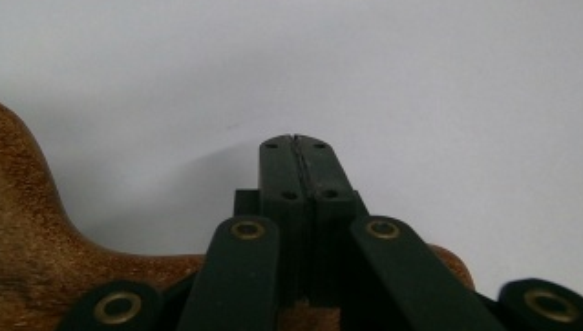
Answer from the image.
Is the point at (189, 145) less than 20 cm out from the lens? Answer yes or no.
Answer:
Yes
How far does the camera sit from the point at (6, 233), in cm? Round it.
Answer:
7 cm
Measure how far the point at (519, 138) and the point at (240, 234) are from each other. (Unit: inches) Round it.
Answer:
5 in
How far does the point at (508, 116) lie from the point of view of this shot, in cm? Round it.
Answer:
16 cm
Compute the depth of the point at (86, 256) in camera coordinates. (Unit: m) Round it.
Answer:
0.07 m
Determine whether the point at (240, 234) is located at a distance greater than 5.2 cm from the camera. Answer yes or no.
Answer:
Yes
